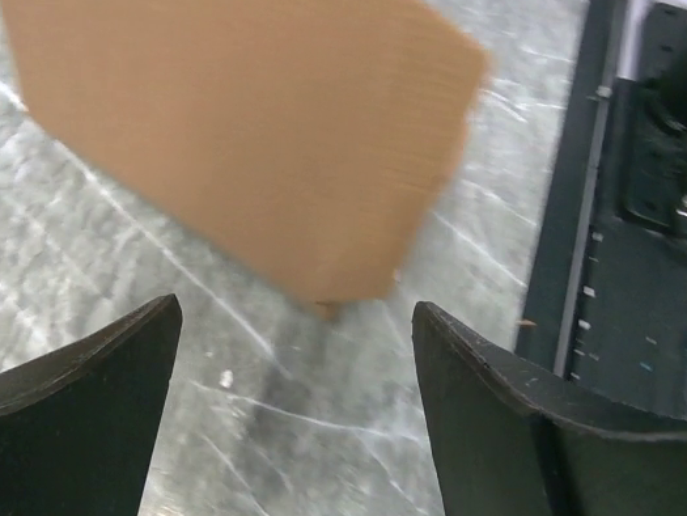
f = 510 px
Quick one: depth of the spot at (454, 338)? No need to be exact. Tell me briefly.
Around 113mm.

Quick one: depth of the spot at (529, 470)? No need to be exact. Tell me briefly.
Around 71mm.

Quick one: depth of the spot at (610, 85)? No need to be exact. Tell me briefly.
Around 369mm.

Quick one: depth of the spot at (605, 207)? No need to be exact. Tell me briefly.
Around 323mm.

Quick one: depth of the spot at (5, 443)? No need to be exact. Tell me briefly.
Around 66mm.

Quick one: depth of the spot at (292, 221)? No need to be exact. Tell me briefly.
Around 198mm.

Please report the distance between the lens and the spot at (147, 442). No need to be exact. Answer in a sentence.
Its depth is about 122mm.

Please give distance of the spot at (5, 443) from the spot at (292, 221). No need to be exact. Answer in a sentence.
The distance is about 140mm.

